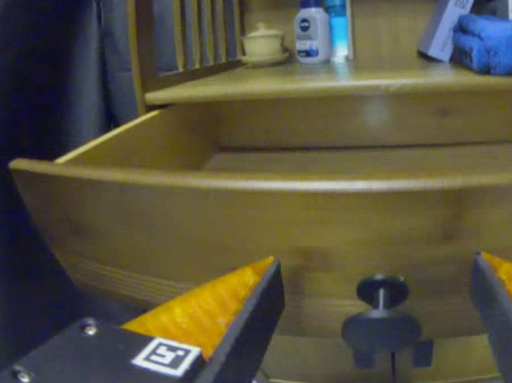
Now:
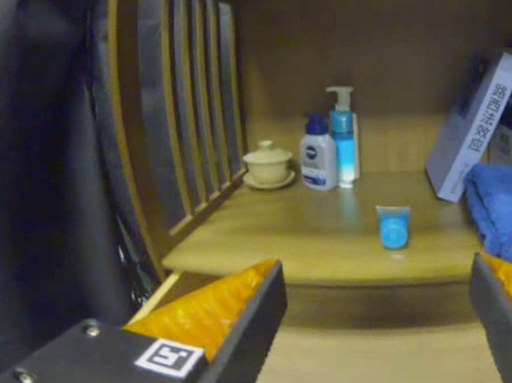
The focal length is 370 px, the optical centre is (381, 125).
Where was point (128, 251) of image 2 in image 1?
hidden
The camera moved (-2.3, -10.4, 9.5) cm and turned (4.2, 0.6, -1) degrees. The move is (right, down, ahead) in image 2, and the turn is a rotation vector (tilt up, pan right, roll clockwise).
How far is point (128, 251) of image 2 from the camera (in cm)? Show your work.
Same point in image 1: hidden, so can't triangulate
Depth by eye ~ 67.3 cm
